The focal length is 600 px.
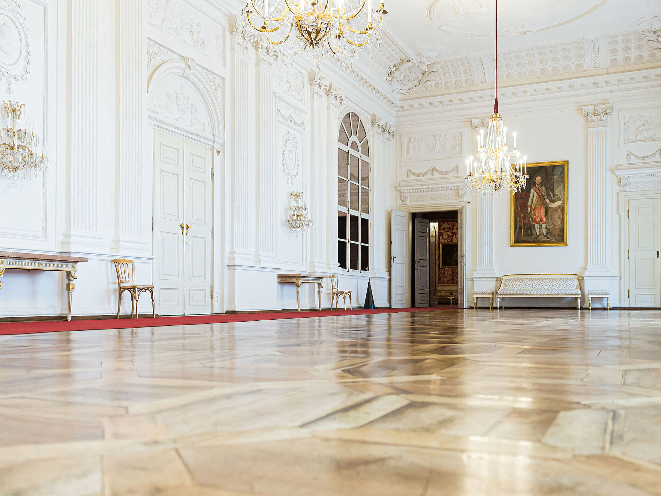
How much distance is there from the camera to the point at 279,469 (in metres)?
0.79

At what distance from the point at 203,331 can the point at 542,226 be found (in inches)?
406

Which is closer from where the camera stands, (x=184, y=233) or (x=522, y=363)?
(x=522, y=363)

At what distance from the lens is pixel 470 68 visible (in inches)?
527

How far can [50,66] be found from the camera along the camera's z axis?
616 centimetres

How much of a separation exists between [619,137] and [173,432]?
13304 mm

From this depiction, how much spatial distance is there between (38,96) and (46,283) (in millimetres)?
1866

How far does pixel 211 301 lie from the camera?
8.26 m

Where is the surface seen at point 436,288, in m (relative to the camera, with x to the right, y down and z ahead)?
(2.78, 1.06, 15.64)

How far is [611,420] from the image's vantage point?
3.56 ft

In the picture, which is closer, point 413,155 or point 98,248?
point 98,248

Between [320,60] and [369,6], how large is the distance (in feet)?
2.45

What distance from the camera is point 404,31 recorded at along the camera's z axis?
11.9 meters

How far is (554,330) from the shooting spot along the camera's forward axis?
4.46 m

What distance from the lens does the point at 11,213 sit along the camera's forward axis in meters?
5.70

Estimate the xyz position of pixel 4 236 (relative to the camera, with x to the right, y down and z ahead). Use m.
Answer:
(-3.03, -0.10, 5.61)

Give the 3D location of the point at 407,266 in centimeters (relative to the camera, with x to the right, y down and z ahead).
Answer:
(181, 44, 1403)

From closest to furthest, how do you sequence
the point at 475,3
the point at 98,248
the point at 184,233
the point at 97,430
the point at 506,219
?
the point at 97,430 < the point at 98,248 < the point at 184,233 < the point at 475,3 < the point at 506,219

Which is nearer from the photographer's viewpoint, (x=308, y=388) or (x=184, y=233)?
(x=308, y=388)

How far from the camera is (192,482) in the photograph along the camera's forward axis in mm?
744

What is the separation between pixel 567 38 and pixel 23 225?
10913 millimetres

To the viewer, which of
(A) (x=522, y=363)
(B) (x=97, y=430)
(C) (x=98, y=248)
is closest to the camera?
(B) (x=97, y=430)

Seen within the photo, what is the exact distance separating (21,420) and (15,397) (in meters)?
0.30
